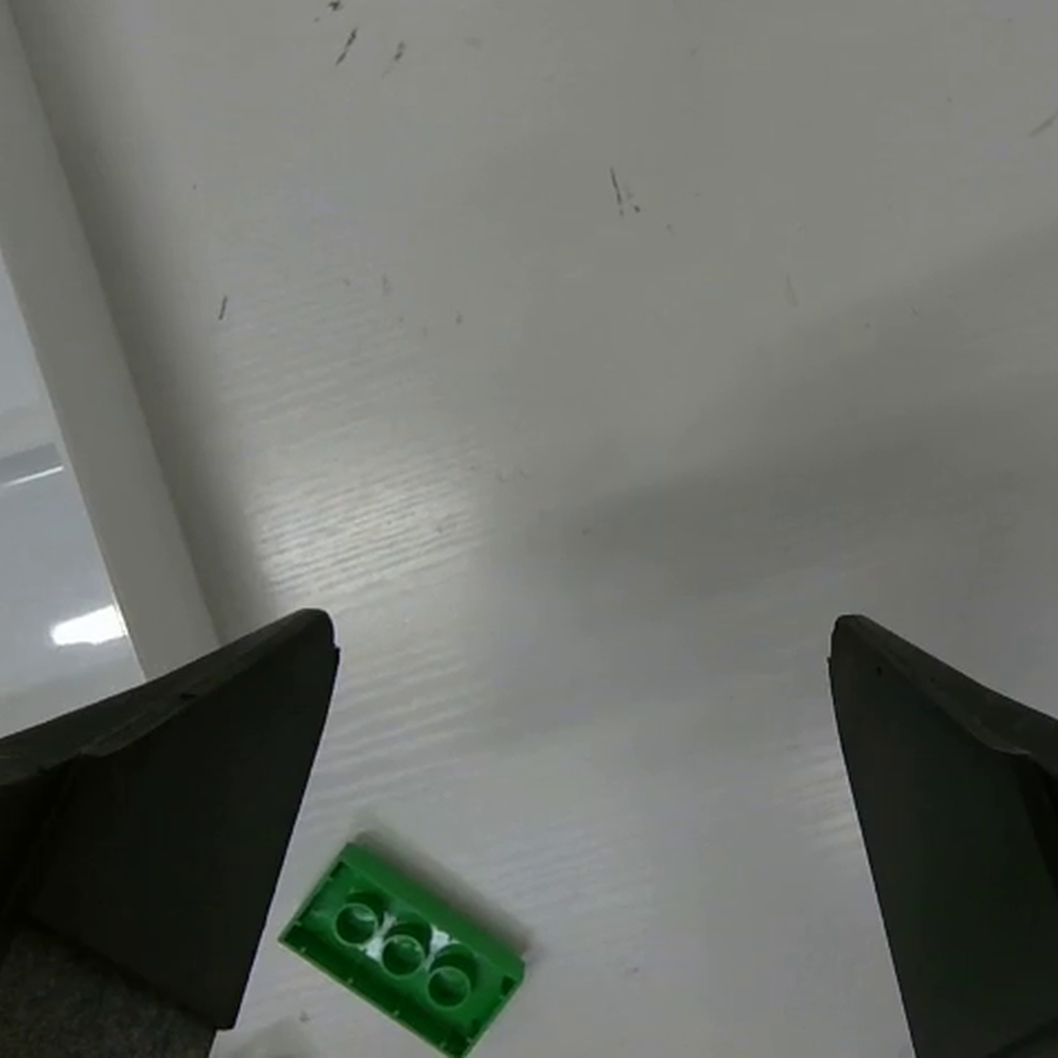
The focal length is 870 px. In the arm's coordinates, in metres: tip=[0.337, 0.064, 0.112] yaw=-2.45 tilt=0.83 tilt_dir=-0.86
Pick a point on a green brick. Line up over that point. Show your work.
Green brick: at (402, 953)
Spot straight below the gripper: (602, 576)
Error right in the picture ≈ -0.059 m
Error up in the picture ≈ -0.110 m
Picture right, in the arm's axes = (cos(yaw), sin(yaw)) = (cos(-2.45), sin(-2.45)) = (-0.770, -0.638)
Picture up, in the arm's axes = (-sin(yaw), cos(yaw)) = (0.638, -0.770)
Move = error right · picture right + error up · picture up = -0.059 · (-0.770, -0.638) + (-0.110) · (0.638, -0.770) = (-0.025, 0.122) m
Goal = tip + move = (0.337, 0.064) + (-0.025, 0.122) = (0.312, 0.186) m
Distance to move = √((-0.025)² + 0.122²) = 0.125 m
Lined up to begin with (within 0.02 m)? 0.125 ≥ 0.02, so no
